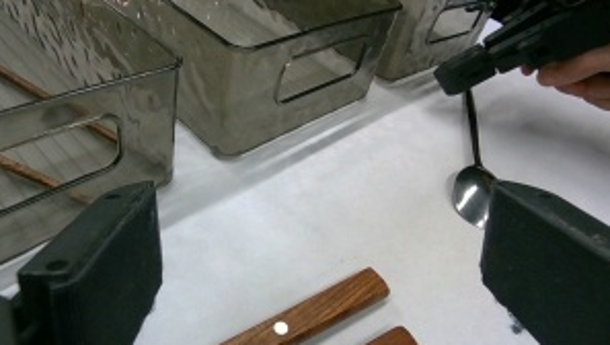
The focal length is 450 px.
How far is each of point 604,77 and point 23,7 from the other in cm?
41.0

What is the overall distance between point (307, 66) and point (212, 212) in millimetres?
151

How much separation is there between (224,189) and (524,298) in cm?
18.7

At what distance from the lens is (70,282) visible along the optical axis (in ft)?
0.200

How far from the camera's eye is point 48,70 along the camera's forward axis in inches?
11.39

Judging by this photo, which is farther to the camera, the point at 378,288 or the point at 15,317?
the point at 378,288

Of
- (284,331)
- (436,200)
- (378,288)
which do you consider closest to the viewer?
(284,331)

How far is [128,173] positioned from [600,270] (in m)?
0.195

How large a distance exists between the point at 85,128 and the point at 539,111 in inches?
14.67

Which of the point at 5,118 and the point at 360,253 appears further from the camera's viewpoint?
the point at 360,253

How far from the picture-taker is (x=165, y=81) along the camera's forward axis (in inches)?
7.66

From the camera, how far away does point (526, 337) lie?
0.223 m

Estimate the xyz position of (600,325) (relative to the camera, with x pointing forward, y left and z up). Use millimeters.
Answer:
(71, -46, -24)

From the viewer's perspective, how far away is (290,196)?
0.850 ft

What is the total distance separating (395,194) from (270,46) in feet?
0.394

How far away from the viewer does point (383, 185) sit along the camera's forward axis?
0.285 meters

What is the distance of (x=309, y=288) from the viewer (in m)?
0.215

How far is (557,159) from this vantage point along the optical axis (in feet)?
1.165

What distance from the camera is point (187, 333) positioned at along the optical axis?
0.606 feet

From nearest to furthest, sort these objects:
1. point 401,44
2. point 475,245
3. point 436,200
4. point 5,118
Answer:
point 5,118 < point 475,245 < point 436,200 < point 401,44

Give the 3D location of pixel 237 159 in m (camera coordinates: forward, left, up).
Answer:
(0.273, 0.042, 0.008)

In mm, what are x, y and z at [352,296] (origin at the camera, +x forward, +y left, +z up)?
(206, -21, -57)

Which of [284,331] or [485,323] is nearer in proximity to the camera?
[284,331]
